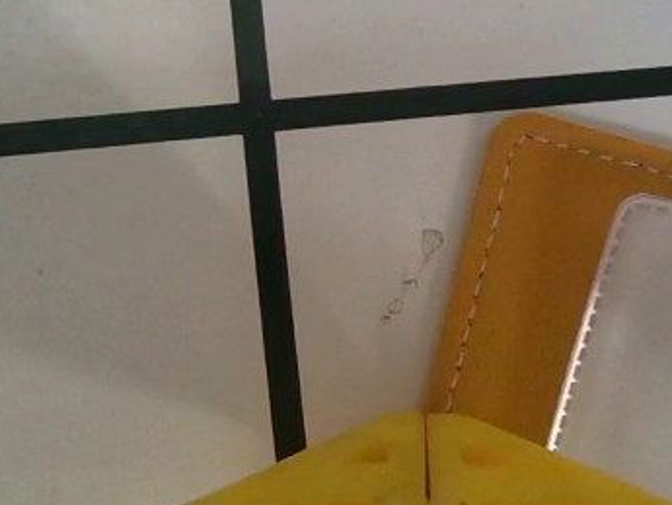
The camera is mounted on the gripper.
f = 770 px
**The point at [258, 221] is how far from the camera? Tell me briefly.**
0.097 metres, roughly.

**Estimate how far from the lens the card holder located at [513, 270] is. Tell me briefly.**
0.099 metres from the camera.

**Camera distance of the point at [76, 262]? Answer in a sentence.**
It's roughly 0.097 metres from the lens.

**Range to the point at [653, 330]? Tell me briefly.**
0.100 metres.

